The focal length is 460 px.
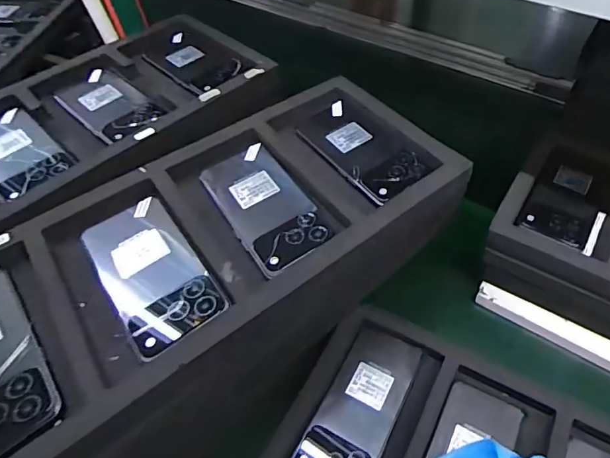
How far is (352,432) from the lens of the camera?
1.547 feet

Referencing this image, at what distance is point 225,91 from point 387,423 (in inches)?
16.27

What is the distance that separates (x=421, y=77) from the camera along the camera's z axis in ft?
2.42

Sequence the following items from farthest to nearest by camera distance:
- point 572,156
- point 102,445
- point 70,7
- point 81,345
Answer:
point 70,7
point 572,156
point 81,345
point 102,445

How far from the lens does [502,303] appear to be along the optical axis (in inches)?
20.10

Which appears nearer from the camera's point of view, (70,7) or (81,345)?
(81,345)

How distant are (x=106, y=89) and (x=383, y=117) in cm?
39.1

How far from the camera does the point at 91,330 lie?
1.357 ft

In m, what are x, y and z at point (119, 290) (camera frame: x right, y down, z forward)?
(-0.156, 0.050, 0.436)

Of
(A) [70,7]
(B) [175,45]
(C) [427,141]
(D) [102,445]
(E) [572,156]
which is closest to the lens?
(D) [102,445]

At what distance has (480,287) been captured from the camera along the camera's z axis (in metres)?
0.53

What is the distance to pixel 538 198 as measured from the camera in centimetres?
49.4

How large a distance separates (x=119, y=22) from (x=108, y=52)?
0.06 m

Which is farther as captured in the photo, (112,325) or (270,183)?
(270,183)

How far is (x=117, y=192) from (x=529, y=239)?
0.43m

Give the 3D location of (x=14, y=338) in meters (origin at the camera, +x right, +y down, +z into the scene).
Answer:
(-0.225, 0.083, 0.418)

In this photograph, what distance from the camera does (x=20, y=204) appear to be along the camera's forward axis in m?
0.51

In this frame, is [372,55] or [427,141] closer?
[427,141]

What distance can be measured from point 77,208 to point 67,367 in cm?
16.5

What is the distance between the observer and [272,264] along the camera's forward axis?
16.05 inches

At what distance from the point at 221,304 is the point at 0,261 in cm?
22.3

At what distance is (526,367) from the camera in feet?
1.61

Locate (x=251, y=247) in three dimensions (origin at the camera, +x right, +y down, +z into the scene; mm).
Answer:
(-44, 15, 426)
